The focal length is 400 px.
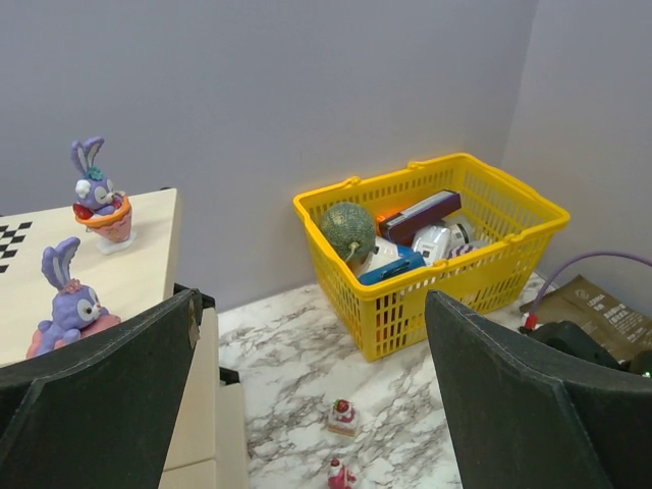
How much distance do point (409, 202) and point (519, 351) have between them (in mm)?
897

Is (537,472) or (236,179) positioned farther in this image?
(236,179)

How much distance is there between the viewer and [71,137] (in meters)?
0.61

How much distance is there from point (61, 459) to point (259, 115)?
69.7cm

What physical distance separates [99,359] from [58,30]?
0.63 metres

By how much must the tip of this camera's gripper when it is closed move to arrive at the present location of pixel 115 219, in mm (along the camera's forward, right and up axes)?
(227, -196, 47)

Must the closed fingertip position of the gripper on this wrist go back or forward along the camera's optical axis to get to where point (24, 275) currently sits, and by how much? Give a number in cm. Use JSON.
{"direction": "forward", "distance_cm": 23.3}

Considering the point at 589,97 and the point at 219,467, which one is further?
the point at 589,97

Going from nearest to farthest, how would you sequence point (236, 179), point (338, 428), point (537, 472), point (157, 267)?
point (537, 472) → point (157, 267) → point (338, 428) → point (236, 179)

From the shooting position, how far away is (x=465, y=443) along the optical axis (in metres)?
0.11

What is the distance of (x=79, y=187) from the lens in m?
0.35

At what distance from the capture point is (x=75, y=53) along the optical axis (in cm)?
55.2

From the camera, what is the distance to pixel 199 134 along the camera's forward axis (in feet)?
2.25

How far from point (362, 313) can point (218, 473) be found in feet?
1.08

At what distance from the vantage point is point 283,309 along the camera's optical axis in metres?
0.91

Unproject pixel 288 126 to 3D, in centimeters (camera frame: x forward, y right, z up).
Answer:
(74.3, -7.4, 22.8)

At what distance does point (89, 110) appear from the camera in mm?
596

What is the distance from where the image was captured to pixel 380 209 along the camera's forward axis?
93.5cm

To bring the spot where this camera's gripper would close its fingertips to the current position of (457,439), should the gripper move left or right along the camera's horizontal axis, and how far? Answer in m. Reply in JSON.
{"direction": "right", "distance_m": 0.043}

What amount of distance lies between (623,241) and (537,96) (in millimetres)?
362

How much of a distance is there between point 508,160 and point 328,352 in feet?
2.18

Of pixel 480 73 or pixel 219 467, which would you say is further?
pixel 480 73

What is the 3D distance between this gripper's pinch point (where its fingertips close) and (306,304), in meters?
0.78

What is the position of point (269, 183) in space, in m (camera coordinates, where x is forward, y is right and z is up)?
(0.793, -0.118, 0.130)

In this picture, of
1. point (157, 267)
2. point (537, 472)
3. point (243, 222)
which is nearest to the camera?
point (537, 472)

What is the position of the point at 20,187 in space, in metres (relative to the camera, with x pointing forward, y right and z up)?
(0.614, -0.479, 0.095)

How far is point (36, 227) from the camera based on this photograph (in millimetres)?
442
